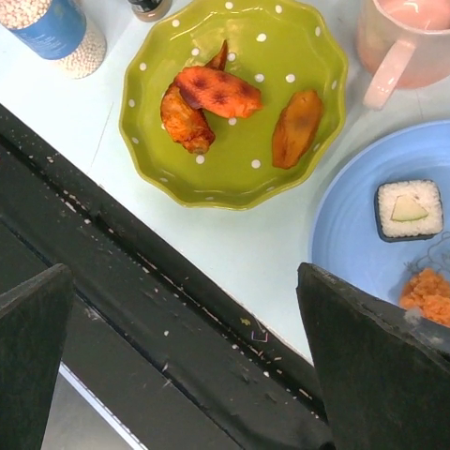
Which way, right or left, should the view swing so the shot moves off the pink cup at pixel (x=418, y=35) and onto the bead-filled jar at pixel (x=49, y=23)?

Left

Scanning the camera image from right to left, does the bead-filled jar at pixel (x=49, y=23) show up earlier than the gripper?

No

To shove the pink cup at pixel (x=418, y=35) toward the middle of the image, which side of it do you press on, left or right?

Right

